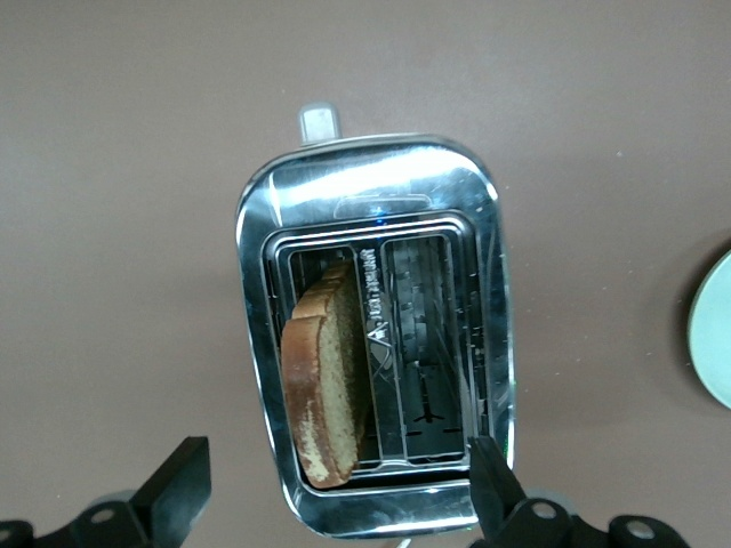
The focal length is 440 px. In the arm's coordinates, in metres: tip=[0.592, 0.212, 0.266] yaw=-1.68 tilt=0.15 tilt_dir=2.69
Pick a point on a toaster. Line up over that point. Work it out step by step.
Toaster: pixel (402, 206)
Spot straight below the gripper: (360, 341)
Error right in the picture ≈ 0.025 m
Error up in the picture ≈ 0.082 m
Picture right, in the arm's axes = (cos(yaw), sin(yaw)) = (cos(-1.68), sin(-1.68)) = (-0.109, -0.994)
Picture up, in the arm's axes = (-sin(yaw), cos(yaw)) = (0.994, -0.109)
Move = error right × picture right + error up × picture up = 0.025 × (-0.109, -0.994) + 0.082 × (0.994, -0.109) = (0.079, -0.034) m
Goal = tip + move = (0.592, 0.212) + (0.079, -0.034) = (0.671, 0.178) m
Distance to move = √(0.079² + (-0.034)²) = 0.086 m
Already lined up (within 0.02 m)? 0.086 ≥ 0.02, so no
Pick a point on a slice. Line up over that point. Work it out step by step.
Slice: pixel (323, 345)
Spot straight below the gripper: (360, 341)
Error right in the picture ≈ -0.017 m
Error up in the picture ≈ 0.013 m
Picture right, in the arm's axes = (cos(yaw), sin(yaw)) = (cos(-1.68), sin(-1.68)) = (-0.109, -0.994)
Picture up, in the arm's axes = (-sin(yaw), cos(yaw)) = (0.994, -0.109)
Move = error right × picture right + error up × picture up = -0.017 × (-0.109, -0.994) + 0.013 × (0.994, -0.109) = (0.015, 0.015) m
Goal = tip + move = (0.592, 0.212) + (0.015, 0.015) = (0.607, 0.227) m
Distance to move = √(0.015² + 0.015²) = 0.021 m
Already lined up (within 0.02 m)? 0.021 ≥ 0.02, so no
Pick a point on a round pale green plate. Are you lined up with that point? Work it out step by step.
Round pale green plate: pixel (709, 324)
Spot straight below the gripper: (360, 341)
Error right in the picture ≈ 0.323 m
Error up in the picture ≈ -0.044 m (measured in the arm's xy plane; from this camera angle, the point appears above the landing spot)
Picture right, in the arm's axes = (cos(yaw), sin(yaw)) = (cos(-1.68), sin(-1.68)) = (-0.109, -0.994)
Picture up, in the arm's axes = (-sin(yaw), cos(yaw)) = (0.994, -0.109)
Move = error right × picture right + error up × picture up = 0.323 × (-0.109, -0.994) + (-0.044) × (0.994, -0.109) = (-0.079, -0.316) m
Goal = tip + move = (0.592, 0.212) + (-0.079, -0.316) = (0.513, -0.104) m
Distance to move = √((-0.079)² + (-0.316)²) = 0.326 m
Lined up (within 0.02 m)? 0.326 ≥ 0.02, so no
